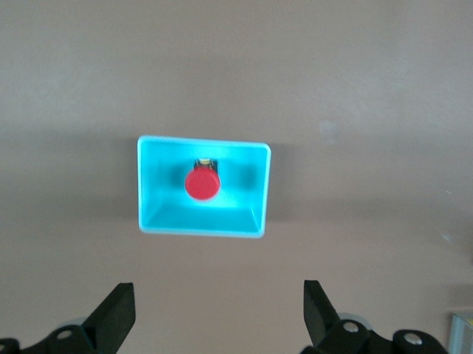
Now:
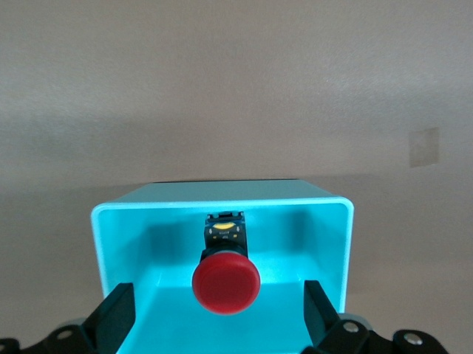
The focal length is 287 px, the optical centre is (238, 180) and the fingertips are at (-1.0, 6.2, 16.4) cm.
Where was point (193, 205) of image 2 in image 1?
[189, 142]
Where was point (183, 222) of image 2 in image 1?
[181, 165]
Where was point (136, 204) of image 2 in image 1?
[160, 138]
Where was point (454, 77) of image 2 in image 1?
[345, 91]
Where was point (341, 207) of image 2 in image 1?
[264, 151]
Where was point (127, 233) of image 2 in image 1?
[151, 161]
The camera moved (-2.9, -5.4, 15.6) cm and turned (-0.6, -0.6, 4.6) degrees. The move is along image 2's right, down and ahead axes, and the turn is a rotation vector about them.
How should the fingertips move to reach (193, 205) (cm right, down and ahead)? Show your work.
Same point in image 1: (189, 142)
Lens distortion: small
Without the rotation = (189, 142) rotated by (0.6, 0.6, -4.6) degrees = (189, 143)
Parallax in y = 143 − 205 = -62 px
Pixels from centre = 143 − 180 = -37 px
Depth = (focal length × move down − pixels from centre × move ahead) ÷ parallax = (287 × (-5.4) − (-37) × 15.6) ÷ (-62) = (-1549.8 − (-577.2)) ÷ (-62) = -972.6 ÷ (-62) = 15.7 cm
Right of the camera = (x − centre x) × depth ÷ focal length = (193 − 238) × 15.7 ÷ 287 = -2.5 cm
Down from the camera = (y − centre y) × depth ÷ focal length = (205 − 180) × 15.7 ÷ 287 = 1.4 cm
Offset = (right, down, depth) − fingertips = (-2.5, 1.4, 15.7) − (-1.0, 6.2, 16.4) = (-1.5, -4.8, -0.7) cm
Between the fingers? no
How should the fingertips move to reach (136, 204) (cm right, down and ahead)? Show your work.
Same point in image 1: (160, 138)
Lens distortion: small
Without the rotation = (160, 138) rotated by (0.6, 0.6, -4.6) degrees = (160, 141)
Parallax in y = 141 − 204 = -63 px
Pixels from centre = 141 − 180 = -39 px
Depth = (focal length × move down − pixels from centre × move ahead) ÷ parallax = (287 × (-5.4) − (-39) × 15.6) ÷ (-63) = (-1549.8 − (-608.4)) ÷ (-63) = -941.4 ÷ (-63) = 14.9 cm
Right of the camera = (x − centre x) × depth ÷ focal length = (136 − 238) × 14.9 ÷ 287 = -5.3 cm
Down from the camera = (y − centre y) × depth ÷ focal length = (204 − 180) × 14.9 ÷ 287 = 1.2 cm
Offset = (right, down, depth) − fingertips = (-5.3, 1.2, 14.9) − (-1.0, 6.2, 16.4) = (-4.3, -5.0, -1.5) cm
Between the fingers? no
